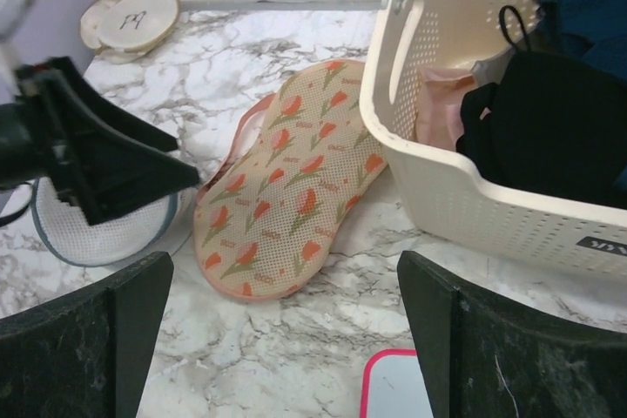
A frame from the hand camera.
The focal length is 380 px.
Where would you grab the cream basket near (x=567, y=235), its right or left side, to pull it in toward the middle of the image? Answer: Left.
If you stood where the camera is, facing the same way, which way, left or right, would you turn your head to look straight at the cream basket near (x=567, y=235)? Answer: Right.
